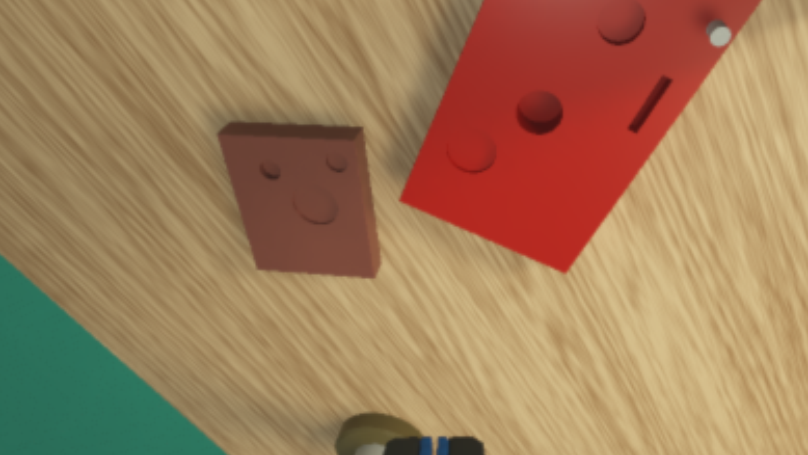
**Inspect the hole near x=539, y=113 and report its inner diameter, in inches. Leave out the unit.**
1

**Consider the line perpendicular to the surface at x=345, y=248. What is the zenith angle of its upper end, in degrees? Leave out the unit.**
0

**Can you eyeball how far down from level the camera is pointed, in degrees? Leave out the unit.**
53

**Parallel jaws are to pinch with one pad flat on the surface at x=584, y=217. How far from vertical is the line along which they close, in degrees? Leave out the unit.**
0

